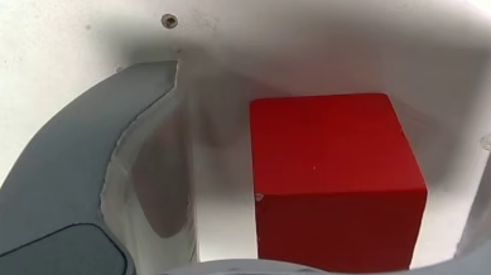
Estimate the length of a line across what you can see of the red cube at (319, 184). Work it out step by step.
True size ≈ 3.9 cm
Edges: (254, 188), (423, 180)
Size in the image = √((423 - 254)² + (188 - 180)²) = 169 px
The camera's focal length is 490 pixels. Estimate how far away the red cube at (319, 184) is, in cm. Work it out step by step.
Depth = focal length · true size / size in the image = 490 · 3.9 / 169 = 11.3 cm
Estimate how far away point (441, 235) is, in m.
0.179
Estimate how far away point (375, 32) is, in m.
0.133
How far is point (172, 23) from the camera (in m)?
0.137
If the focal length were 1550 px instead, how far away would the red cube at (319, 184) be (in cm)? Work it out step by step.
Depth = focal length · true size / size in the image = 1550 · 3.9 / 169 = 35.8 cm
